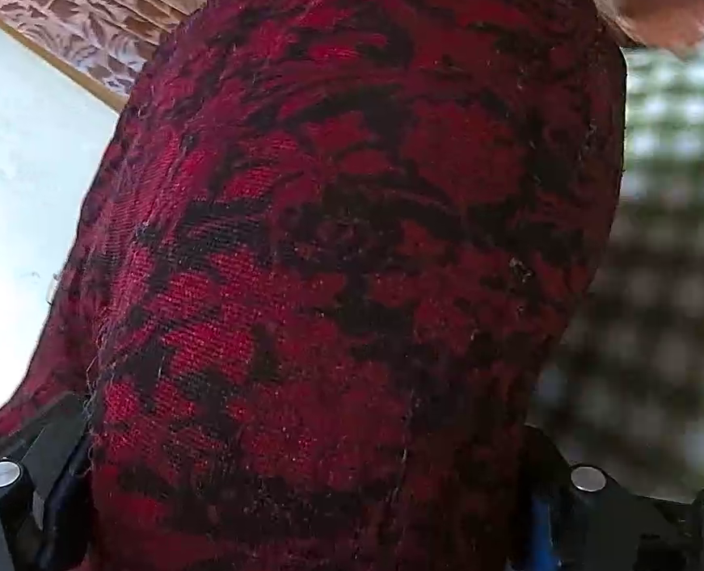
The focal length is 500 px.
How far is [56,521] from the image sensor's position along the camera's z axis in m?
0.070

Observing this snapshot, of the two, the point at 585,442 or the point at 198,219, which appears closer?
the point at 198,219

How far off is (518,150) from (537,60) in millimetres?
23

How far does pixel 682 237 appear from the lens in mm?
197

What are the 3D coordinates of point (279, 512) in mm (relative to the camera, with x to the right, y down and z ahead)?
(-11, 36, 73)

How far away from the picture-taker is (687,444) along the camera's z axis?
0.151 m

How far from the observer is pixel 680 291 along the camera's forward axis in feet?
0.610

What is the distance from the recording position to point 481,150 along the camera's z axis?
3.21 inches

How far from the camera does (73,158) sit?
1614 millimetres

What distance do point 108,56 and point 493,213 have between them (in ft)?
2.926

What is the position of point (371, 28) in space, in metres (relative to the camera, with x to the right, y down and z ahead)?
(0.005, -0.048, 0.085)

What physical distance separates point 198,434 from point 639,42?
1.203ft

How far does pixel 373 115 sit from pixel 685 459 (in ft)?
0.554

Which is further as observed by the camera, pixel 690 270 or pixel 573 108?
pixel 690 270

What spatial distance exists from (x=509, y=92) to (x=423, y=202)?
0.029 meters

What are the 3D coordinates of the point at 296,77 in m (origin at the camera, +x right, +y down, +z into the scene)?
(-0.010, -0.038, 0.084)

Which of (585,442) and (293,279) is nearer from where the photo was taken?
(293,279)

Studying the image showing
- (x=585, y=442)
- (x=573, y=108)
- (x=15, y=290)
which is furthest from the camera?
(x=15, y=290)

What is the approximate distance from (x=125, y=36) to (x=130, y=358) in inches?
31.89

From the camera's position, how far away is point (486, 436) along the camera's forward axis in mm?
83

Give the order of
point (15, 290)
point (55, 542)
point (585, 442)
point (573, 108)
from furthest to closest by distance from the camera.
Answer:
point (15, 290), point (585, 442), point (573, 108), point (55, 542)

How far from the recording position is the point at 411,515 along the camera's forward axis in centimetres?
7.6

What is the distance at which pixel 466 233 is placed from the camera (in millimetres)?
80
